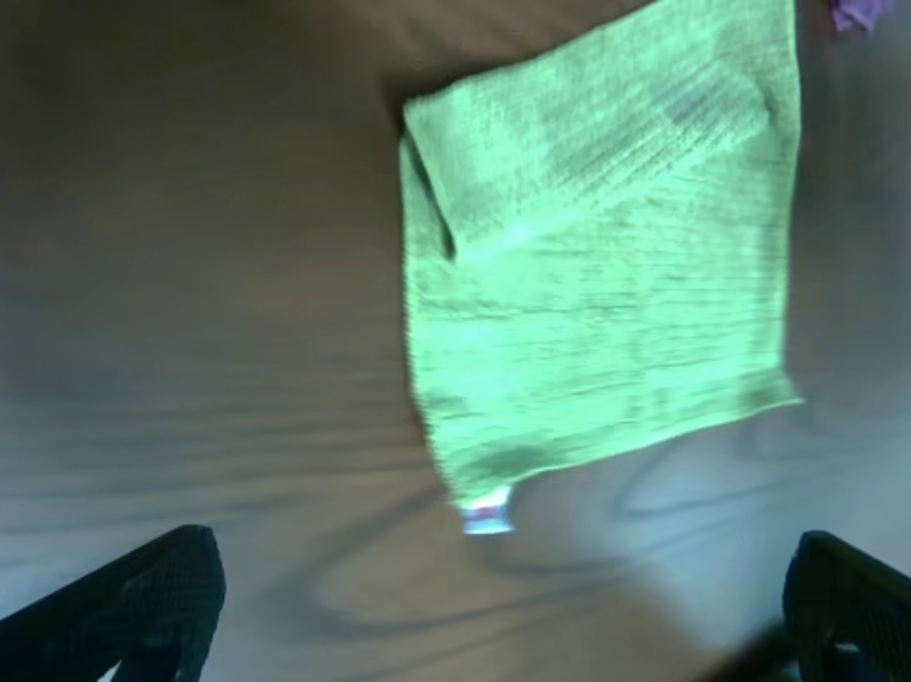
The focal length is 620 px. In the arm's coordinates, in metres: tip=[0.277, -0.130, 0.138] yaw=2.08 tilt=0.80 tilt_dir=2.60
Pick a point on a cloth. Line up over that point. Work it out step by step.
Cloth: pixel (600, 160)
Spot straight below the gripper: (193, 410)
Error right in the picture: about 0.204 m
Error up in the picture: about 0.111 m
Picture right, in the arm's axes = (cos(yaw), sin(yaw)) = (cos(2.08), sin(2.08)) = (-0.487, 0.873)
Picture up, in the arm's axes = (-sin(yaw), cos(yaw)) = (-0.873, -0.487)
Move = error right * picture right + error up * picture up = 0.204 * (-0.487, 0.873) + 0.111 * (-0.873, -0.487) = (-0.196, 0.124) m
Goal = tip + move = (0.277, -0.130) + (-0.196, 0.124) = (0.081, -0.006) m
Length of the move = sqrt((-0.196)^2 + 0.124^2) = 0.232 m
Lined up before the move (within 0.02 m)? 0.232 >= 0.02, so no
